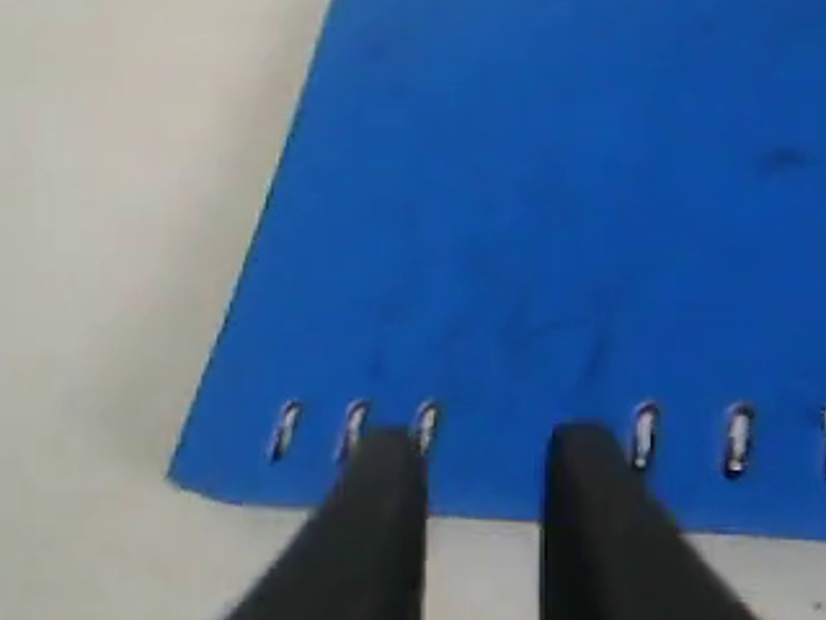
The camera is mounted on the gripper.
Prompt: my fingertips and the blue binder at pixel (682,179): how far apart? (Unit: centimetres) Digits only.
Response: 16.2

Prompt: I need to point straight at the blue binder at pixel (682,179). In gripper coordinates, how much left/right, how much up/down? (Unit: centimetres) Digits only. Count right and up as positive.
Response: [4.5, -2.4]

